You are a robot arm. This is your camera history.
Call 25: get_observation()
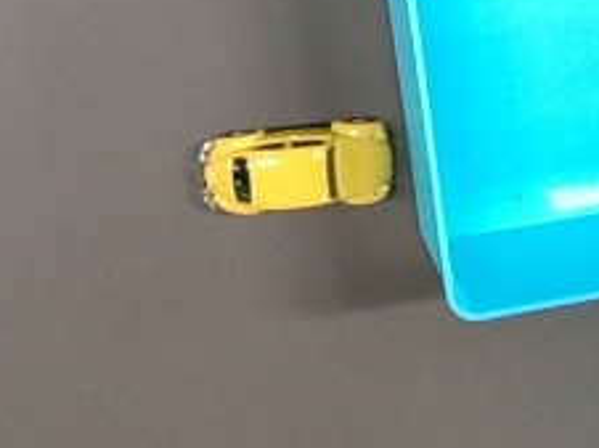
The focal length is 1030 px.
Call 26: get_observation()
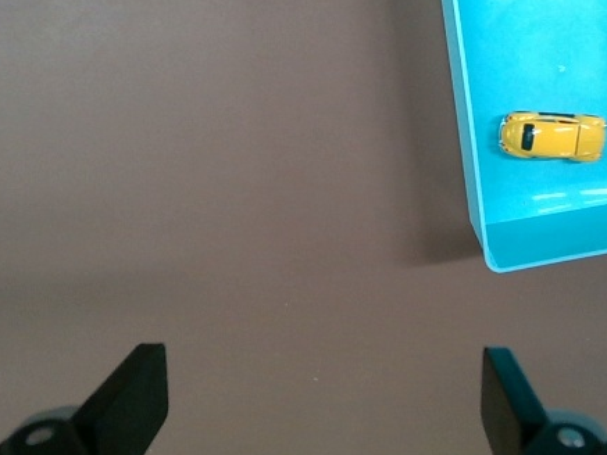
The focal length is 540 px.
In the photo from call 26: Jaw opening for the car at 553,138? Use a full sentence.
To grasp the car at 553,138, the gripper must open about 4.5 centimetres.

